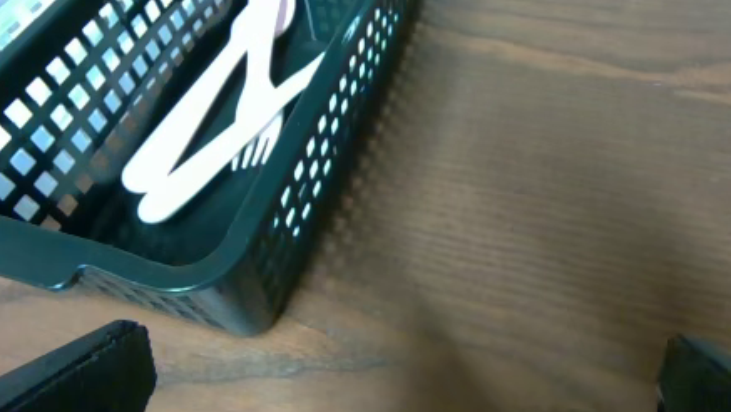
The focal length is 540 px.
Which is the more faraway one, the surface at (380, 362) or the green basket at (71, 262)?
the surface at (380, 362)
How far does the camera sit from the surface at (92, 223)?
268 mm
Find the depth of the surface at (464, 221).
254 mm
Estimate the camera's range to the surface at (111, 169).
276 mm
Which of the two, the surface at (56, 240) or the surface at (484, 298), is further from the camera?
the surface at (484, 298)
